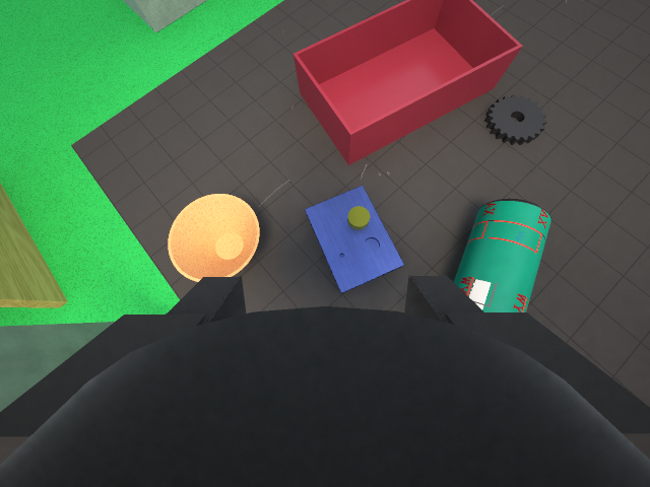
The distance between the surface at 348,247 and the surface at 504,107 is 9.3 inches.
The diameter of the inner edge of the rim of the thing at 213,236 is 3.1 inches.
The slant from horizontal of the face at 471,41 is 90°.
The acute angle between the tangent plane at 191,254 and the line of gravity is 37°.
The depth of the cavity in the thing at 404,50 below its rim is 1.8 inches.
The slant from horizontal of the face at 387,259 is 0°.
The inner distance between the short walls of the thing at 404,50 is 7.5 inches.
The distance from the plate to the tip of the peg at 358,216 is 0.4 inches.
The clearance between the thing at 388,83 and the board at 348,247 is 1.2 inches.
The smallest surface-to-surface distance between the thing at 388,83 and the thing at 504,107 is 0.7 inches.
